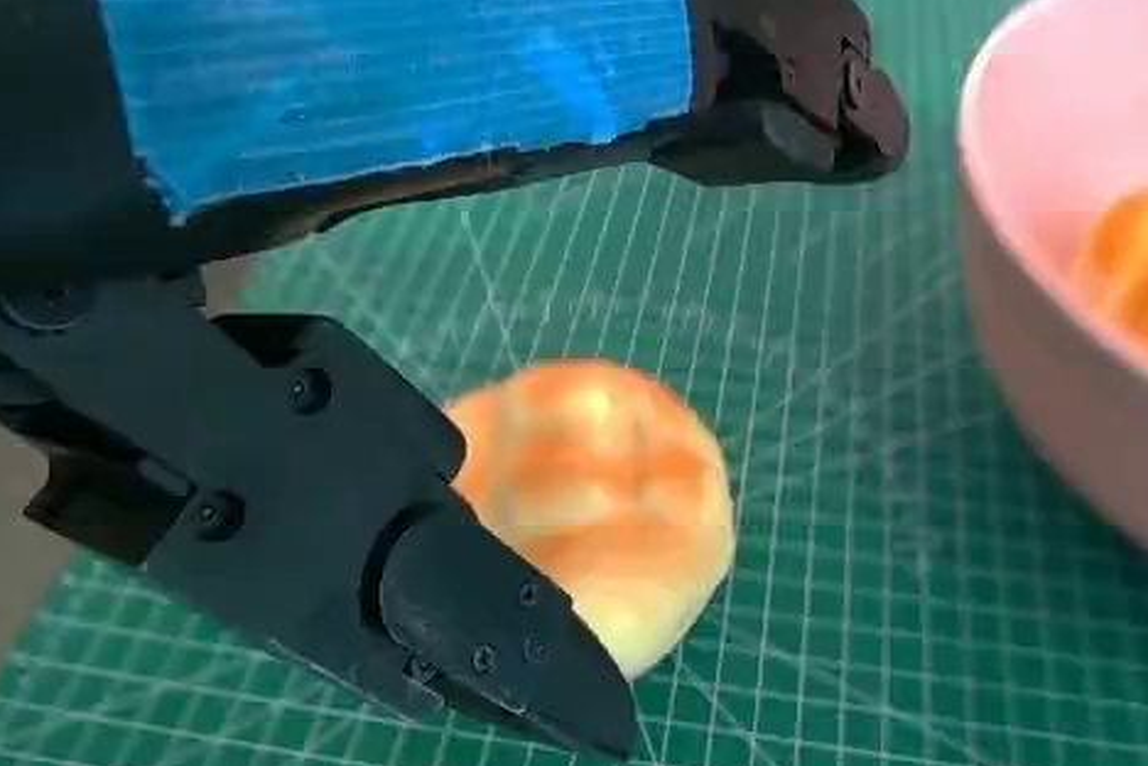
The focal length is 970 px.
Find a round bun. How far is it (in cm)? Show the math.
Position in the image: (589, 472)
Edges: (506, 379), (711, 598)
Size in pixels = √((711 - 506)² + (598 - 379)²) = 300 px
True size ≈ 6.6 cm
Depth = focal length · true size / size in pixels = 970 · 6.6 / 300 = 21.3 cm
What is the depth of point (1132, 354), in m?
0.162
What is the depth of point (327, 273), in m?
0.309
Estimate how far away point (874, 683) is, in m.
0.220
